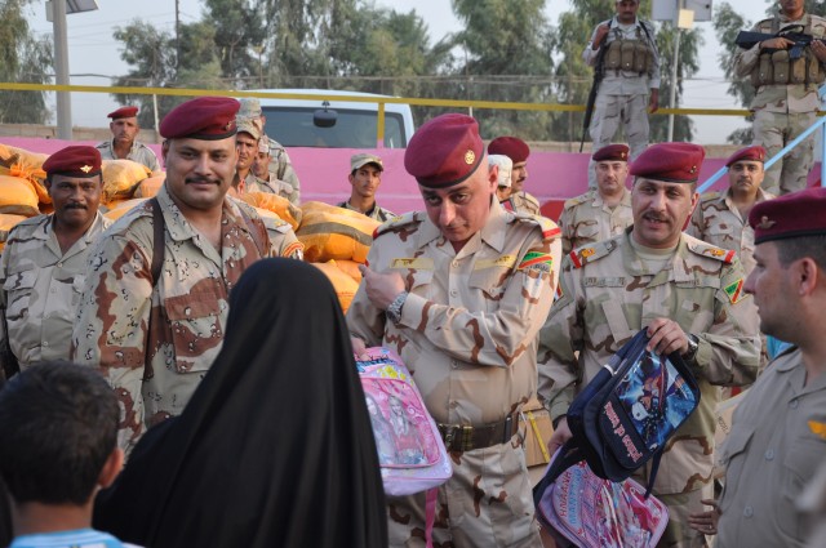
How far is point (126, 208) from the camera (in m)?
6.750
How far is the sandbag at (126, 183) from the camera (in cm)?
710.9
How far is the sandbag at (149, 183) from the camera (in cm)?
712.3
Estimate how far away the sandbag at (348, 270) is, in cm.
640.6
